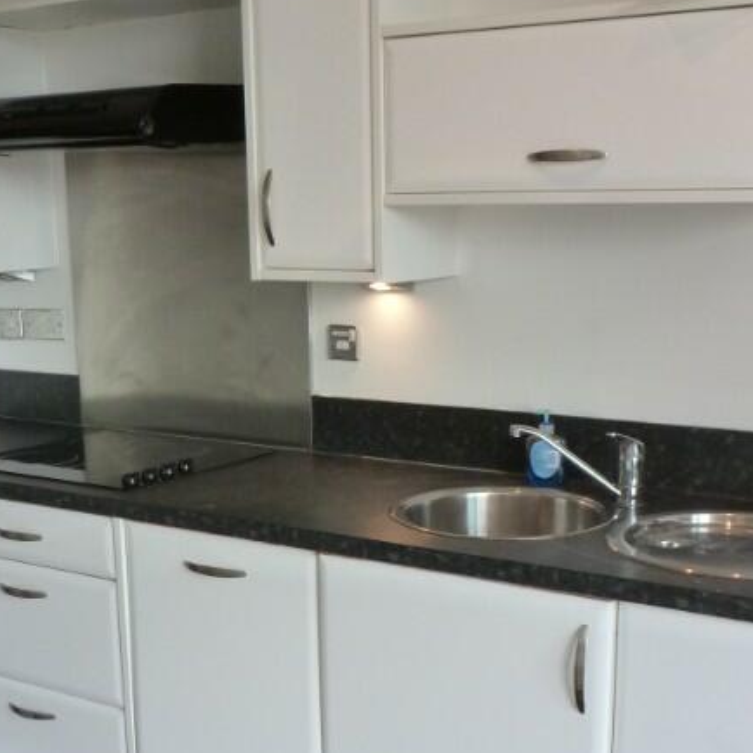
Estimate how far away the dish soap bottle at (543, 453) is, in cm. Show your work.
Edges: (543, 414), (545, 487)
Physical span ≈ 15.7 cm
Span in the image = √((545 − 543)² + (487 − 414)²) = 73 px
Focal length ≈ 1230 px
Distance = focal length × physical span / span in the image = 1230 × 15.7 / 73 = 264.5 cm
